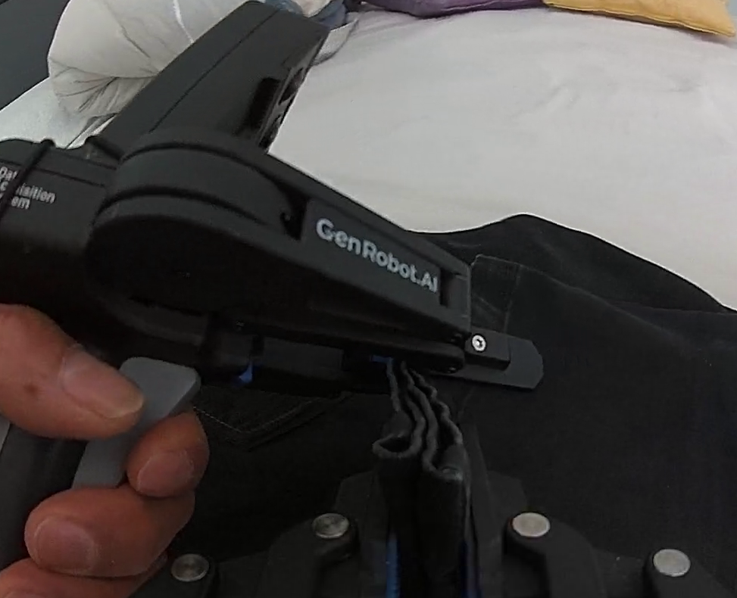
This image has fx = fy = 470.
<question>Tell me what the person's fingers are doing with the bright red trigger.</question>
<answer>The trigger is grey, not red, and the fingers are gripping around it.</answer>
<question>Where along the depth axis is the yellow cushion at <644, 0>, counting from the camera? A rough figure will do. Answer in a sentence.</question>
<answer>The camera sees the yellow cushion at <644, 0> at a depth of 68 cm.</answer>
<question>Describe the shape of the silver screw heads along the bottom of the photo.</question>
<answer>Round</answer>
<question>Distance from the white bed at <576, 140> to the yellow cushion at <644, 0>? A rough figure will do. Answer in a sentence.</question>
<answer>The direct distance between the yellow cushion at <644, 0> and the white bed at <576, 140> works out to 64 cm.</answer>
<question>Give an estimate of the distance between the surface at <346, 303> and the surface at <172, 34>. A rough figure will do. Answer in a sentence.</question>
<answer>The distance from the surface at <346, 303> to the surface at <172, 34> is 69 cm.</answer>
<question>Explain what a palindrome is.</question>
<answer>A palindrome is a word or phrase that reads the same forwards and backwards.</answer>
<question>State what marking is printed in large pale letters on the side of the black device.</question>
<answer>The text "GenRobot.AI"</answer>
